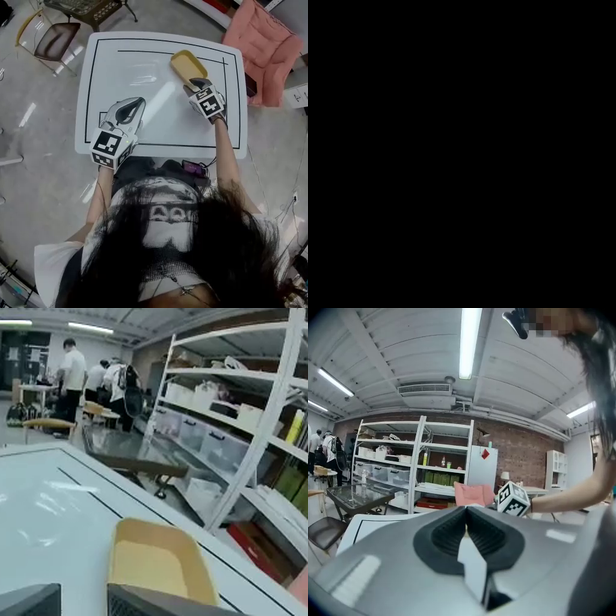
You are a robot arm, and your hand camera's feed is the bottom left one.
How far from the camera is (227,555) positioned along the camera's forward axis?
357 millimetres

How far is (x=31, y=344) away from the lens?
4.730m

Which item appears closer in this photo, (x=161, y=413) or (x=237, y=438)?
(x=237, y=438)

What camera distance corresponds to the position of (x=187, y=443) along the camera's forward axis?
228.9 centimetres

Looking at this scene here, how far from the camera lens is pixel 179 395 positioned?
9.054 ft

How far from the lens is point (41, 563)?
177mm

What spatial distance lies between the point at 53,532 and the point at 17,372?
22.762 ft

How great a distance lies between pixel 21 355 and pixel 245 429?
6.598 m

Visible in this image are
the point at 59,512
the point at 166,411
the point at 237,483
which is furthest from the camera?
the point at 166,411

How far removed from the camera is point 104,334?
218.93 inches

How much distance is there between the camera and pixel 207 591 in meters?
0.209

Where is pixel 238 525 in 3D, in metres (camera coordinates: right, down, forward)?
(0.837, 0.564, 1.770)

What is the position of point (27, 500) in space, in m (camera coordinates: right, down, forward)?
(-0.214, 0.063, 0.261)

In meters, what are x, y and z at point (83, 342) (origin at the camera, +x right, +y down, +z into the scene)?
(-2.029, -4.091, 5.506)

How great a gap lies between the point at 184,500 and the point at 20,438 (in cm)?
273.8

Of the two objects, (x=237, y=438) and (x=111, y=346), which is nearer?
(x=237, y=438)

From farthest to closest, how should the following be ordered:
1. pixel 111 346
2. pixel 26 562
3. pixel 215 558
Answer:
pixel 111 346 > pixel 215 558 > pixel 26 562

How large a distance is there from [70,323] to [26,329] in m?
1.599

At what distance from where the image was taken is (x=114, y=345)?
19.499 ft

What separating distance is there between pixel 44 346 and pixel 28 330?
763 mm

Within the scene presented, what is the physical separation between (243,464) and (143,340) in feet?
19.884

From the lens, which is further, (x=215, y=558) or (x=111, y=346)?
(x=111, y=346)

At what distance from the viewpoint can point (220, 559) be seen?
341 millimetres
